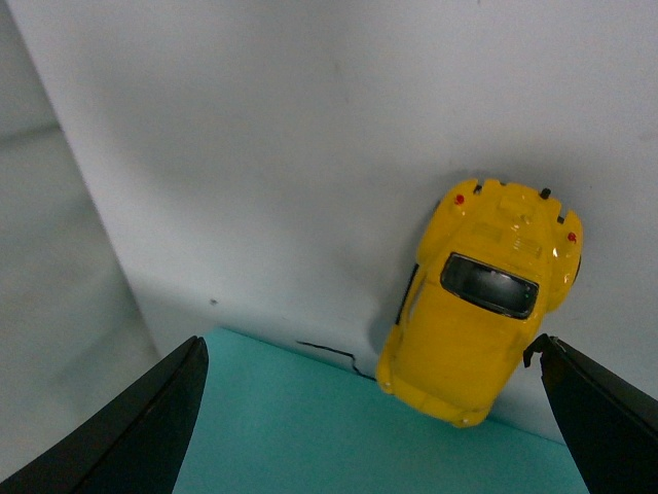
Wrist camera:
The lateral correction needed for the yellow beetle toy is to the right.
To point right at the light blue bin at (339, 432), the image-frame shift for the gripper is down.
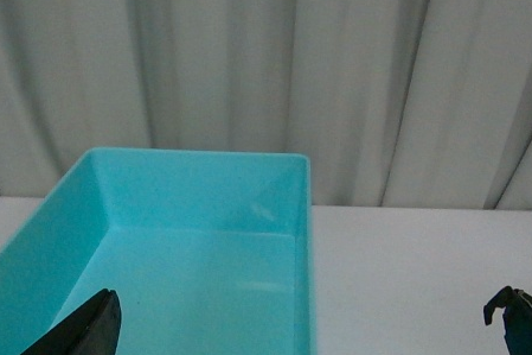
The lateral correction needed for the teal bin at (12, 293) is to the left.
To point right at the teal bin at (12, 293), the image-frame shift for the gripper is down.
